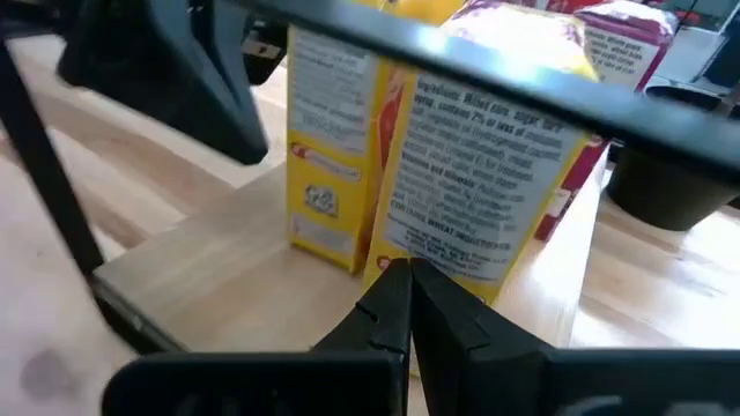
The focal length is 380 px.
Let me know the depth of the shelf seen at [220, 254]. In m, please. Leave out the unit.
0.182
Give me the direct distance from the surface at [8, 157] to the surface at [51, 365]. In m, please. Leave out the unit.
0.196
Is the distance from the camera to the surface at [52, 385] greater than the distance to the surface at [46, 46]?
No.
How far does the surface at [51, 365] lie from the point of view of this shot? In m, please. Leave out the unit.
0.176
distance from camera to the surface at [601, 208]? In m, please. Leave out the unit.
0.354
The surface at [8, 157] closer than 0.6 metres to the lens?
Yes.
